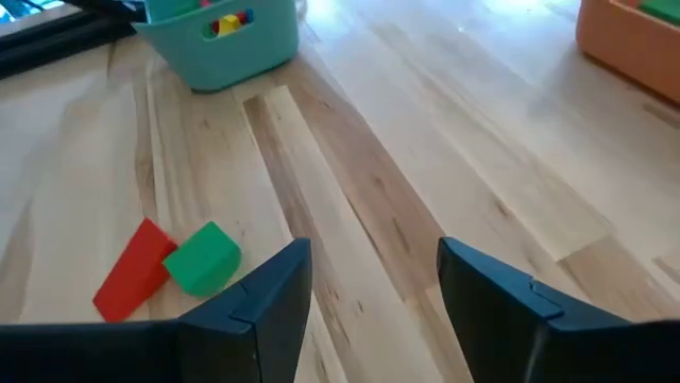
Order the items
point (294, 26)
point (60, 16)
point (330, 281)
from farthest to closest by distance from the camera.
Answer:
point (60, 16), point (294, 26), point (330, 281)

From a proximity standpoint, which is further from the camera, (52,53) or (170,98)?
(52,53)

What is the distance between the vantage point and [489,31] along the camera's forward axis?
33.4cm

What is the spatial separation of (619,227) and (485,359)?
18.3 centimetres

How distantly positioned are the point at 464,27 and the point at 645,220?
0.781 feet

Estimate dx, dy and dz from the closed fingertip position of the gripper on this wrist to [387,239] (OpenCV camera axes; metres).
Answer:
(0.015, 0.011, 0.111)

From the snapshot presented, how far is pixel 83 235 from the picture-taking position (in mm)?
257

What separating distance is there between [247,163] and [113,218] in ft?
0.358

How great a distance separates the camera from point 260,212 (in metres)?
0.247

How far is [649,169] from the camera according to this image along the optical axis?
0.223 meters

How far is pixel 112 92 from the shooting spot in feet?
1.210

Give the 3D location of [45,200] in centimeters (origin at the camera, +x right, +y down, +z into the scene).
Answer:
(-25.1, 0.6, 28.5)

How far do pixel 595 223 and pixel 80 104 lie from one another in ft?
1.558

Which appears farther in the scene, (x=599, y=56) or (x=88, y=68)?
(x=88, y=68)

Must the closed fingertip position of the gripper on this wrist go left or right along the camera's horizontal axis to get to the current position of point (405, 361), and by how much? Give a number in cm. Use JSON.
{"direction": "right", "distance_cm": 2.0}

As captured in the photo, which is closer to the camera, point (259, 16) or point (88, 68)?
point (259, 16)

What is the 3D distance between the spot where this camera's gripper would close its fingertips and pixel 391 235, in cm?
11.4

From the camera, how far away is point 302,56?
13.97 inches

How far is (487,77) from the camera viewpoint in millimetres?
297

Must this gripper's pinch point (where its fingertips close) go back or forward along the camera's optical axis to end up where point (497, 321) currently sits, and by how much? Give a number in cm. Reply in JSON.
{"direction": "back", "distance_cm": 3.8}

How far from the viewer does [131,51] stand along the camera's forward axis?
0.415 meters

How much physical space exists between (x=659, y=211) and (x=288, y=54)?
31.7 centimetres

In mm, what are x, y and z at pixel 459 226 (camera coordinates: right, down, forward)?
(71, 21, 219)

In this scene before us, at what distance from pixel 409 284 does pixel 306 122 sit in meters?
0.163

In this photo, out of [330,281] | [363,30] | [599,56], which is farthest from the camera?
[363,30]

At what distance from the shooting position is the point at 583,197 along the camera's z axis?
0.717ft

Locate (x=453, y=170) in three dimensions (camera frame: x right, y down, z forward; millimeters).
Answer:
(75, -15, 244)
